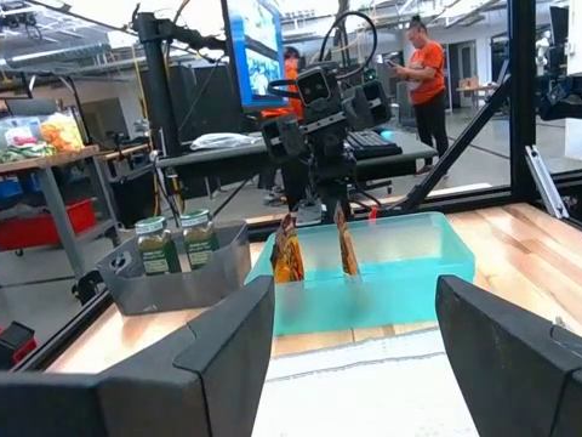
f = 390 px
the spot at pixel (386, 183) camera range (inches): 42.0
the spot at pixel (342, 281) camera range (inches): 16.3
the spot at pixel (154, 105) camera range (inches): 46.0
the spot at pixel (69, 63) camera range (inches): 198.9
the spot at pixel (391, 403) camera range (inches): 12.3
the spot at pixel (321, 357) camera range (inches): 15.5
